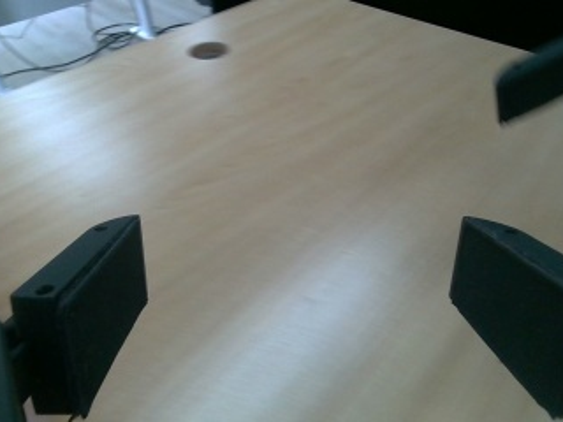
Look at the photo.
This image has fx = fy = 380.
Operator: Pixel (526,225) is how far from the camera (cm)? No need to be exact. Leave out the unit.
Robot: 27
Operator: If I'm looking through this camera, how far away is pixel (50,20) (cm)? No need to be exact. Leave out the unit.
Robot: 222
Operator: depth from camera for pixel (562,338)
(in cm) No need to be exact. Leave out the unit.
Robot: 6
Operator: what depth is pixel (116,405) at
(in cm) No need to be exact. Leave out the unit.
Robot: 19
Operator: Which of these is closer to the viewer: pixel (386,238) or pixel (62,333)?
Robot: pixel (62,333)
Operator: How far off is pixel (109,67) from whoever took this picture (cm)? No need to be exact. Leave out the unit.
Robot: 44
